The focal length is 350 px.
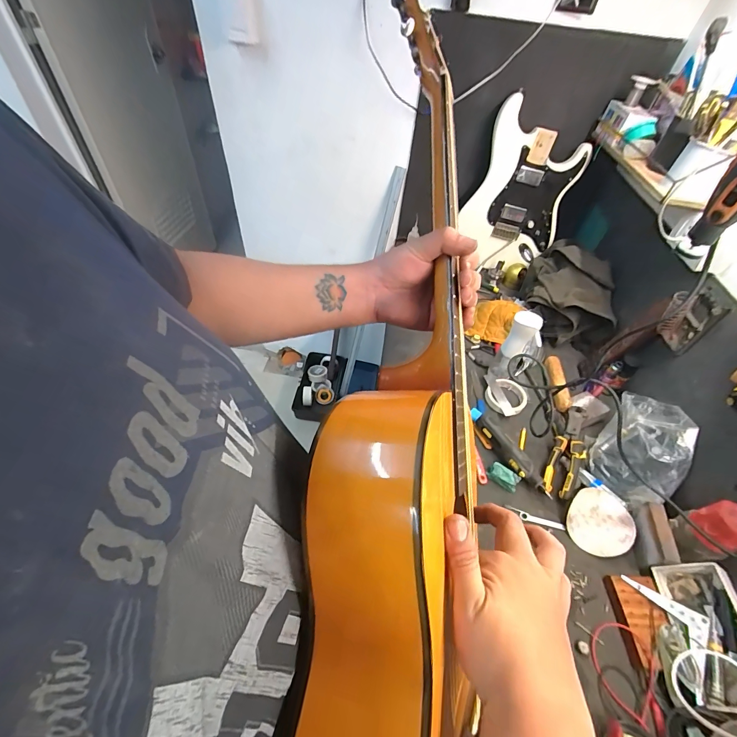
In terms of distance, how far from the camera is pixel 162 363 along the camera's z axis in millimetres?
202

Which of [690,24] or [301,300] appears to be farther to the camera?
[690,24]

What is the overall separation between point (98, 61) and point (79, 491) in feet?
5.662

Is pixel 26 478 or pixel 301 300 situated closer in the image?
pixel 26 478

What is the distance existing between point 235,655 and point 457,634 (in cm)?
14.9

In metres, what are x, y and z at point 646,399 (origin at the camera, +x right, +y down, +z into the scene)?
(0.608, 0.068, 0.763)

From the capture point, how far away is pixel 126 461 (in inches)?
6.76

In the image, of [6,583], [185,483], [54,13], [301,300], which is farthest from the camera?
[54,13]

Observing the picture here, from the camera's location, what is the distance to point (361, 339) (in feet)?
5.627

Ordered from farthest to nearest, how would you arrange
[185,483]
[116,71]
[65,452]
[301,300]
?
[116,71]
[301,300]
[185,483]
[65,452]

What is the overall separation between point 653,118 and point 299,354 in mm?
1519

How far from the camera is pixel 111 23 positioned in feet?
4.032

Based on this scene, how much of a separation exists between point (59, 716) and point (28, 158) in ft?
0.843

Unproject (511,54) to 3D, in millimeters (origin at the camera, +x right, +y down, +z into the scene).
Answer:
(345, -757, 840)

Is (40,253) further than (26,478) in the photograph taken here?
Yes

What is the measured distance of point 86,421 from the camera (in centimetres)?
15.7

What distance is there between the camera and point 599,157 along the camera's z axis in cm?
89.9

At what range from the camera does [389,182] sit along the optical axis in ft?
3.758

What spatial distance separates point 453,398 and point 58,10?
1.719 m

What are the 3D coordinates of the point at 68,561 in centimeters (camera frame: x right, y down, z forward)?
(-12.1, 7.8, 14.0)

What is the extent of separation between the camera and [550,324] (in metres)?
0.967

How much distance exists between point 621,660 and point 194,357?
75.0 centimetres

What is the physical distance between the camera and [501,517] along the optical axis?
334mm
